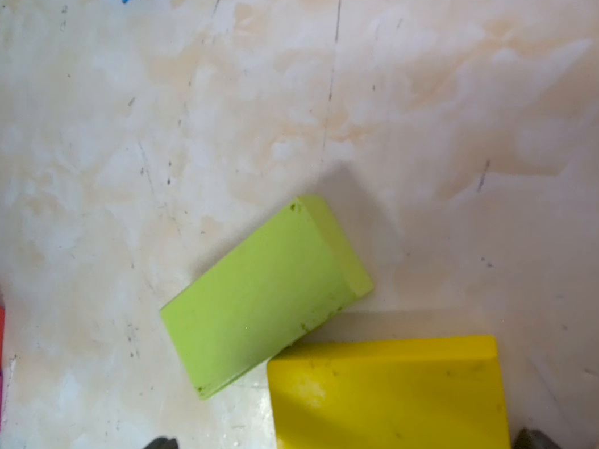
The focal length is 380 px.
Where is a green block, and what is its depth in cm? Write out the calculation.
Position in the image: (288, 277)
Edges: (231, 252), (291, 343)
Size in the image = sqrt((291 - 231)**2 + (343 - 252)**2) = 109 px
Real size ~ 3.0 cm
Depth = focal length * real size / size in the image = 380 * 3.0 / 109 = 10.5 cm
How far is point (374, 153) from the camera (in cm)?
10.8
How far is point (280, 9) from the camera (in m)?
0.12
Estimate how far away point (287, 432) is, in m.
0.10
